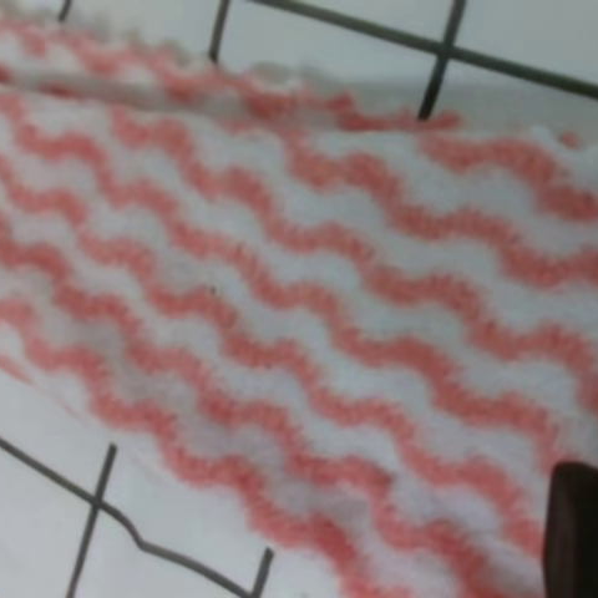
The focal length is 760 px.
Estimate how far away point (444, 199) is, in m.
0.138
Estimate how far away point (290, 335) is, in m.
0.150
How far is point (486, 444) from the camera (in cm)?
13.2
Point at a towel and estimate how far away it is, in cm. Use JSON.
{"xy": [361, 318], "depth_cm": 14.3}
